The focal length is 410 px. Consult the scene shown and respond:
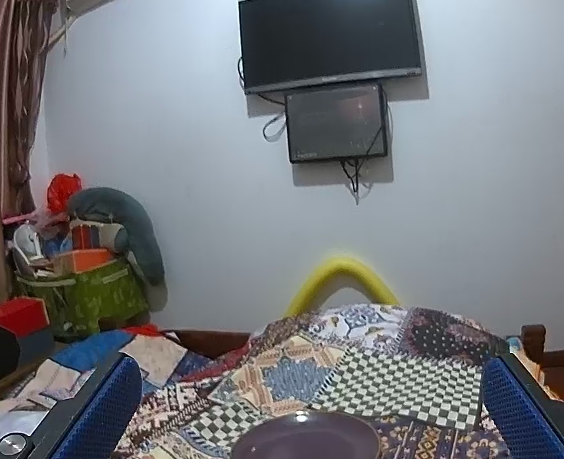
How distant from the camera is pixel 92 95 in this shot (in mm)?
1952

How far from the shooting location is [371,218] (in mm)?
1622

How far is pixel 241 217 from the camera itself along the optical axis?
1.792 metres

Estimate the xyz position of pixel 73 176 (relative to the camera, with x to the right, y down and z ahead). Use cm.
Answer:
(-114.2, -29.7, 201.2)

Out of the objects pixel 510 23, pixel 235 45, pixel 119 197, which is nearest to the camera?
pixel 510 23

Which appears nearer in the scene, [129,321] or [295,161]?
[295,161]

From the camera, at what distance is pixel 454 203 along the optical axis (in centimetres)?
150.5

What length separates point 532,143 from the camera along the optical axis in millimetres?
1362

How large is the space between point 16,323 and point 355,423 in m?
1.101

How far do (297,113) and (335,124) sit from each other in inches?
6.16

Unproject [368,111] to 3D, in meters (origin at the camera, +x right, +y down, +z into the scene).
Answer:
(0.323, -0.448, 1.476)

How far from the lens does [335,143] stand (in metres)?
1.538

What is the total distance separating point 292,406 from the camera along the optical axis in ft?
2.034

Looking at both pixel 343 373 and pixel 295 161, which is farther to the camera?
pixel 295 161

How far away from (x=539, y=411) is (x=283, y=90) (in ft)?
5.472

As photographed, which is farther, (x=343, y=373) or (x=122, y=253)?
(x=122, y=253)

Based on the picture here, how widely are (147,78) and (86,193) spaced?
0.635m

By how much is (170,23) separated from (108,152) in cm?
72.1

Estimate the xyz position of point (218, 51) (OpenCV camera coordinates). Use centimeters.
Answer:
(-29.5, -80.2, 170.1)

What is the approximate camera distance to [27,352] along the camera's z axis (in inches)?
42.55

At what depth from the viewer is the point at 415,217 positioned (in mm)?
1564

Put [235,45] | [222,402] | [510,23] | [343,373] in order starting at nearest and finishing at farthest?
[222,402], [343,373], [510,23], [235,45]

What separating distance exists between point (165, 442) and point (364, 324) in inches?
19.07
